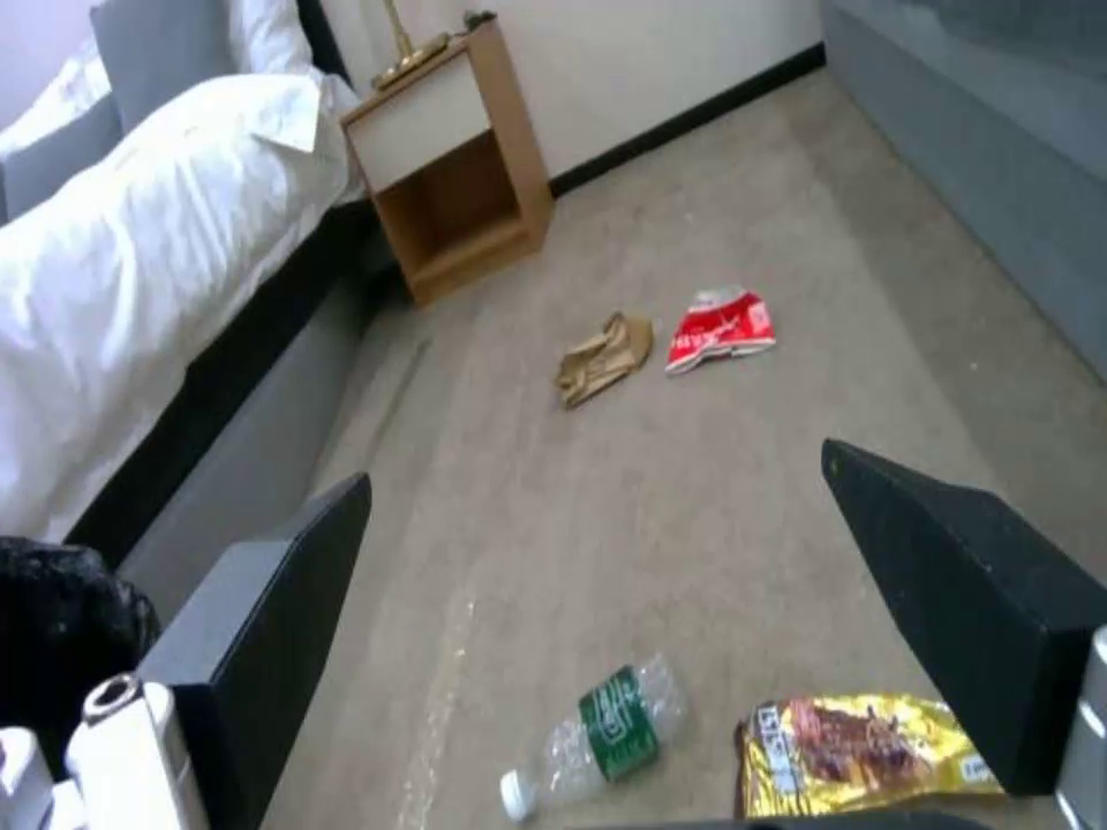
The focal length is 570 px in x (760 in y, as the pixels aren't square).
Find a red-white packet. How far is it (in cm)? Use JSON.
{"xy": [728, 324], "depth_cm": 87.6}
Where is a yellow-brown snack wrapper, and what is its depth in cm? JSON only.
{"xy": [816, 756], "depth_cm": 44.7}
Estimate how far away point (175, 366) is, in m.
0.943
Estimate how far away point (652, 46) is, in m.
1.596
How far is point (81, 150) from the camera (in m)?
1.501
